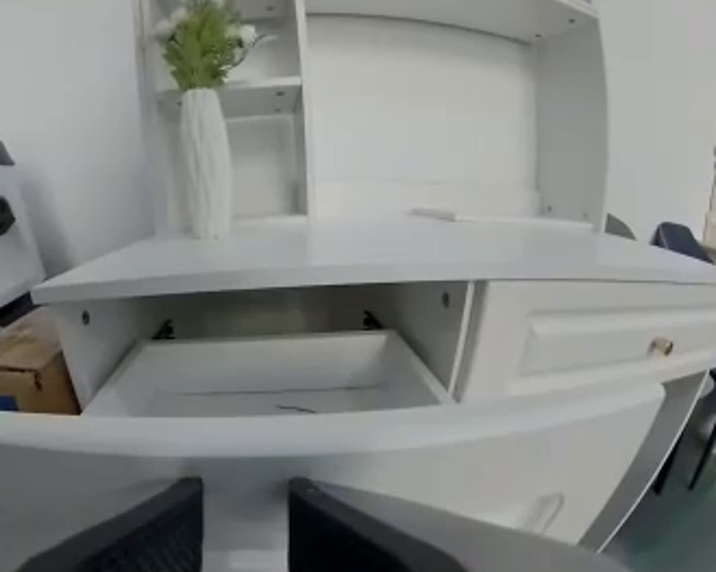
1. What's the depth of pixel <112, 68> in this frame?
Approx. 58.4 cm.
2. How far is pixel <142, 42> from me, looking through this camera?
Approx. 42.0 cm.
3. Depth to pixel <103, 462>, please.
Approx. 8.0 cm.
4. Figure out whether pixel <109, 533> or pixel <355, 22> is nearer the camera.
Pixel <109, 533>.
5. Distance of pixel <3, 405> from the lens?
Approx. 17.8 cm.
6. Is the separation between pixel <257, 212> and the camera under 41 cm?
No.
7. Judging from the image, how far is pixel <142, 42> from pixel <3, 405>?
Approx. 59.8 cm.
